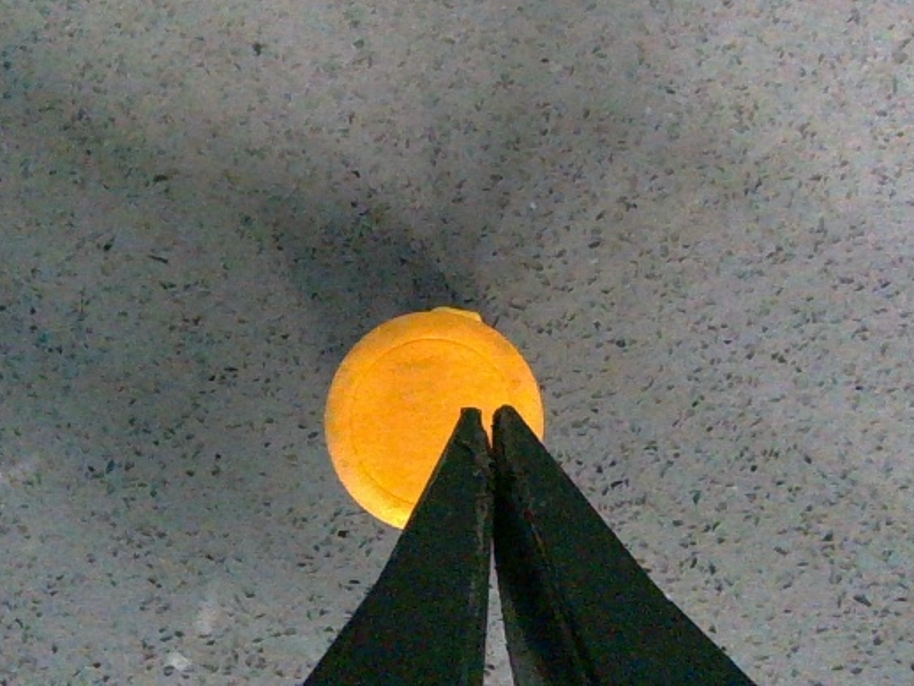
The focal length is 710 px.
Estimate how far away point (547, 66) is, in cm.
20.4
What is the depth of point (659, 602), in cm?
6.5
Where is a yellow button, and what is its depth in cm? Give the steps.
Pixel: (422, 367)
Edges: (333, 463), (513, 347)
Apparent size = √((513 − 333)² + (463 − 347)²) = 214 px
Physical size ≈ 3.6 cm
Distance from the camera = focal length × physical size ÷ apparent size = 710 × 3.6 ÷ 214 = 11.9 cm
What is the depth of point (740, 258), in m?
0.19
